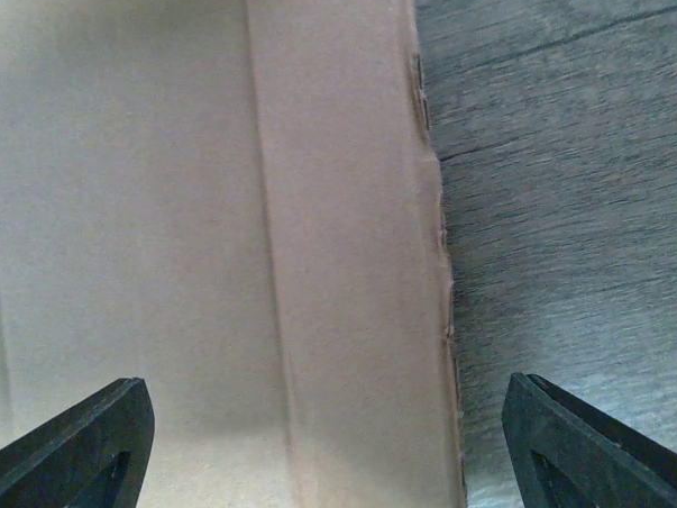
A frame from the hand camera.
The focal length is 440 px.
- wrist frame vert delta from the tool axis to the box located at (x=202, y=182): up 3.5 cm
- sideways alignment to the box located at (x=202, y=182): left 3.5 cm
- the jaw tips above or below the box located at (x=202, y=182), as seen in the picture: below
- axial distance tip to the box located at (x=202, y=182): 4.7 cm
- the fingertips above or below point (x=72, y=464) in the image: above
